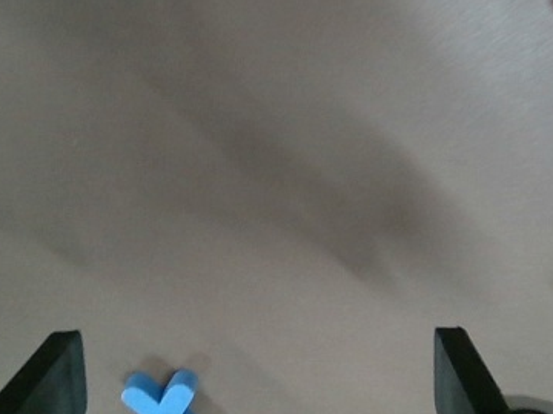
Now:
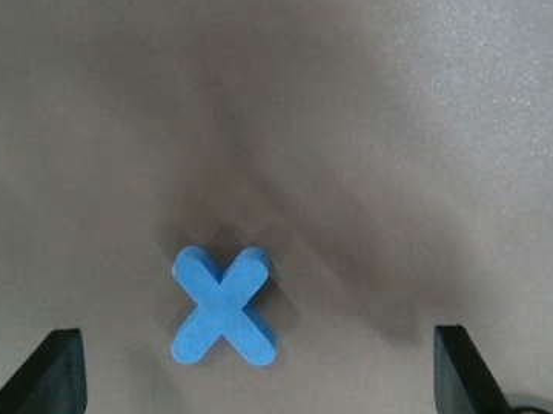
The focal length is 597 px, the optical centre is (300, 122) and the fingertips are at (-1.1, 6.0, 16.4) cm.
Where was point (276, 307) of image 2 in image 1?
[207, 412]
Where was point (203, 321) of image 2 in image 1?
out of view
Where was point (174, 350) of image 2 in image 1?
out of view
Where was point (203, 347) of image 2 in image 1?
out of view
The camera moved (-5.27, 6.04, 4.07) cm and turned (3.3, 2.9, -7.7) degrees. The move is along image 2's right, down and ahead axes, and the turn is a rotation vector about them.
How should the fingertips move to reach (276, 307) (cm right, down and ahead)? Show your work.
Same point in image 1: (207, 412)
Lens distortion: small
Without the rotation = (207, 412) rotated by (-3.3, -2.9, 7.7) degrees = (130, 441)
Disparity in x = 130 - 276 = -146 px
Pixels from centre = 130 - 300 = -170 px
Depth = (focal length * move right - pixels from centre * move ahead) / disparity = (597 * (-5.27) - (-170) * 4.07) / (-146) = (-3146.19 - (-691.9)) / (-146) = -2454.29 / (-146) = 16.8 cm
Right of the camera = (x - centre x) * depth / focal length = (276 - 300) * 16.8 / 597 = -0.7 cm
Down from the camera = (y - centre y) * depth / focal length = (307 - 122) * 16.8 / 597 = 5.2 cm
From the fingertips = (right, down, depth) - fingertips = (-0.7, 5.2, 16.8) - (-1.1, 6.0, 16.4) = (0.4, -0.8, 0.4) cm
Would closing now pinch that exact spot? yes
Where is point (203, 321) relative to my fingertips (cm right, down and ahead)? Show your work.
Same point in image 1: out of view, so can't triangulate
Depth: about 16.3 cm
Right of the camera = (x - centre x) * depth / focal length = (203 - 300) * 16.3 / 597 = -2.6 cm
Down from the camera = (y - centre y) * depth / focal length = (321 - 122) * 16.3 / 597 = 5.4 cm
From the fingertips = (right, down, depth) - fingertips = (-2.6, 5.4, 16.3) - (-1.1, 6.0, 16.4) = (-1.5, -0.6, -0.1) cm
Would closing now pinch that exact spot? yes
